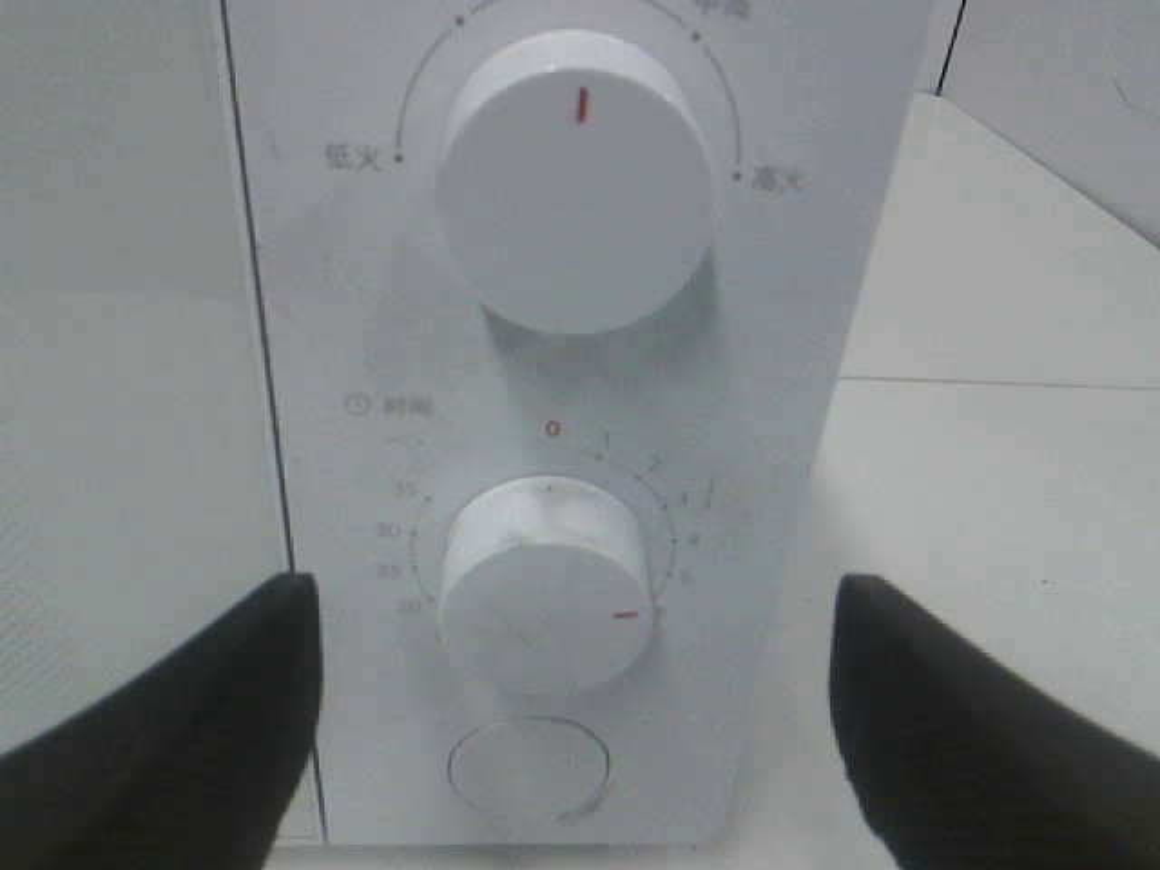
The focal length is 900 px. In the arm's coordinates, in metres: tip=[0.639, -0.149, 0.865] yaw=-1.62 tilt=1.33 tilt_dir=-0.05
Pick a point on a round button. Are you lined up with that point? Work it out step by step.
Round button: pixel (530, 767)
Spot straight below the gripper: below the image
Gap right in the image ≈ -0.007 m
Gap up in the image ≈ 0.037 m
Image right, in the arm's axes = (cos(yaw), sin(yaw)) = (cos(-1.62), sin(-1.62)) = (-0.049, -0.999)
Image up, in the arm's axes = (-sin(yaw), cos(yaw)) = (0.999, -0.049)
Move = gap right × image right + gap up × image up = -0.007 × (-0.049, -0.999) + 0.037 × (0.999, -0.049) = (0.037, 0.005) m
Target = tip + move = (0.639, -0.149) + (0.037, 0.005) = (0.676, -0.144) m
Length of the move = √(0.037² + 0.005²) = 0.037 m
Lined up (within 0.02 m)? 0.037 ≥ 0.02, so no
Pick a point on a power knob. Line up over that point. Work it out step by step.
Power knob: pixel (577, 182)
Spot straight below the gripper: below the image
Gap right in the image ≈ -0.003 m
Gap up in the image ≈ 0.028 m
Image right, in the arm's axes = (cos(yaw), sin(yaw)) = (cos(-1.62), sin(-1.62)) = (-0.049, -0.999)
Image up, in the arm's axes = (-sin(yaw), cos(yaw)) = (0.999, -0.049)
Move = gap right × image right + gap up × image up = -0.003 × (-0.049, -0.999) + 0.028 × (0.999, -0.049) = (0.028, 0.002) m
Target = tip + move = (0.639, -0.149) + (0.028, 0.002) = (0.667, -0.147) m
Length of the move = √(0.028² + 0.002²) = 0.028 m
Already lined up (within 0.02 m)? 0.028 ≥ 0.02, so no
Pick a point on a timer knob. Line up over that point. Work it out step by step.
Timer knob: pixel (546, 588)
Spot straight below the gripper: below the image
Gap right in the image ≈ -0.005 m
Gap up in the image ≈ 0.024 m
Image right, in the arm's axes = (cos(yaw), sin(yaw)) = (cos(-1.62), sin(-1.62)) = (-0.049, -0.999)
Image up, in the arm's axes = (-sin(yaw), cos(yaw)) = (0.999, -0.049)
Move = gap right × image right + gap up × image up = -0.005 × (-0.049, -0.999) + 0.024 × (0.999, -0.049) = (0.024, 0.004) m
Target = tip + move = (0.639, -0.149) + (0.024, 0.004) = (0.663, -0.145) m
Length of the move = √(0.024² + 0.004²) = 0.024 m
Already lined up (within 0.02 m)? 0.024 ≥ 0.02, so no
